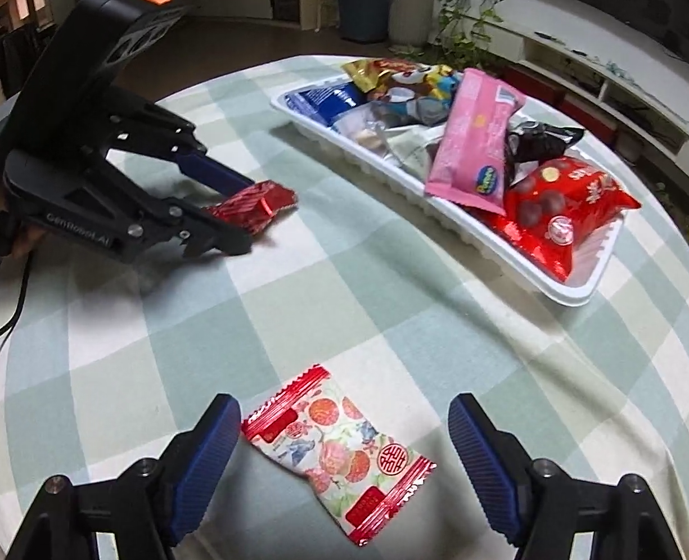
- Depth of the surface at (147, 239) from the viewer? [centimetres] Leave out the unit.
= 14.0
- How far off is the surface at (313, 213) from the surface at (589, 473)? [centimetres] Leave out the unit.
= 21.5
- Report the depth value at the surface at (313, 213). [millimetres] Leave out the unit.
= 212
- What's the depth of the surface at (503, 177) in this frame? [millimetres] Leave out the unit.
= 179
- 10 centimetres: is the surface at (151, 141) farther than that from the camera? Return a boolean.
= true
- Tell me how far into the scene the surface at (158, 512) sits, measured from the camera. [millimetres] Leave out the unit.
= 58
